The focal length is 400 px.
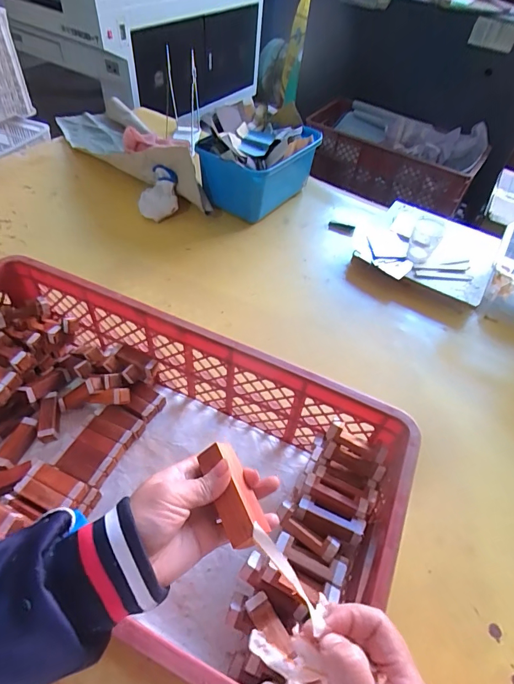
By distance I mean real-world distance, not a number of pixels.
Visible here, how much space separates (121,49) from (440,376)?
85.02 inches

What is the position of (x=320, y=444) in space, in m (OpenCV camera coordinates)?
(0.090, 0.144, 0.559)

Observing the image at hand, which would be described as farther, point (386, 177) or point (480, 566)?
point (386, 177)

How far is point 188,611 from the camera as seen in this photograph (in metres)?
0.478

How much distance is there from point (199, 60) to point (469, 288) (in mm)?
2254

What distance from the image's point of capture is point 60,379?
644 millimetres

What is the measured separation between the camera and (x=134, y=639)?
0.324m

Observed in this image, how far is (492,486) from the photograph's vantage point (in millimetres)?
628

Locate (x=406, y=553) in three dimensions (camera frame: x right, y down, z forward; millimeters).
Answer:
(204, 289, 541)

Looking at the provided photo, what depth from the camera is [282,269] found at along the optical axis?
2.965 ft

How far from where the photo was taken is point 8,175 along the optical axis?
3.541 ft

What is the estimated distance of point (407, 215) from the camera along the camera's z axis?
1.016 meters

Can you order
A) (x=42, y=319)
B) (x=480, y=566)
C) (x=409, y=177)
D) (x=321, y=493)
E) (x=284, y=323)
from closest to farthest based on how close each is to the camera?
1. (x=321, y=493)
2. (x=480, y=566)
3. (x=42, y=319)
4. (x=284, y=323)
5. (x=409, y=177)

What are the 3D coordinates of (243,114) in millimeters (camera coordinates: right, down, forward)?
(-35, -590, 1030)

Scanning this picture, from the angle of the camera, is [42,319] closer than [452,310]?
Yes

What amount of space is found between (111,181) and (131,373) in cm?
66.3

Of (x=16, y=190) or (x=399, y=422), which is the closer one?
(x=399, y=422)

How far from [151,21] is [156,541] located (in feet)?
8.332

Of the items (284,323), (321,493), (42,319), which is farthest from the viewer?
(284,323)

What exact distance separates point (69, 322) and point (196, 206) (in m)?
0.504

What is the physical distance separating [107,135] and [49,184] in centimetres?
30.6

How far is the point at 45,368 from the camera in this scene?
649mm

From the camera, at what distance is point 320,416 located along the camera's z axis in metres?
0.547
